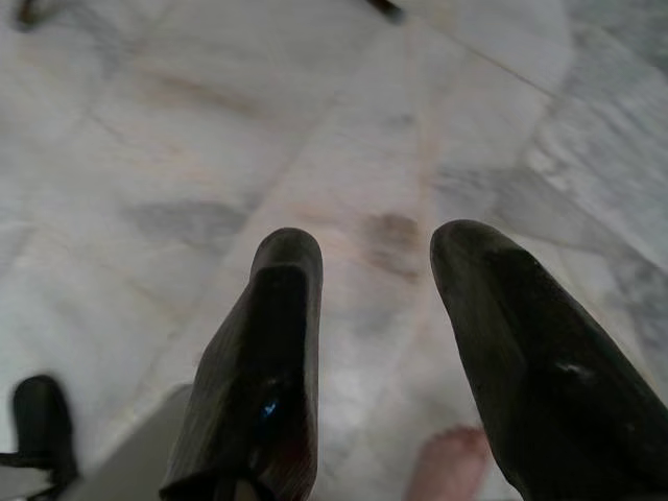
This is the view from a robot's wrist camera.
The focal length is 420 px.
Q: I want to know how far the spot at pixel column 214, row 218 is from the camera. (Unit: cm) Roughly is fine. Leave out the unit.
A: 65
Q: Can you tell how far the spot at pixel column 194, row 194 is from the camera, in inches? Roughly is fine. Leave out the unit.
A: 26
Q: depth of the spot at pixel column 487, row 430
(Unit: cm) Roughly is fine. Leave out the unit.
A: 8
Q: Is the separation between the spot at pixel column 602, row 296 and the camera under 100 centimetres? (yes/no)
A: Yes
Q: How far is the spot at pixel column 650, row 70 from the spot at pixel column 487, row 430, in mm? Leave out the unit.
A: 995
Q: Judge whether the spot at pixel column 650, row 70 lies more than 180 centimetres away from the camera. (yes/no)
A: No
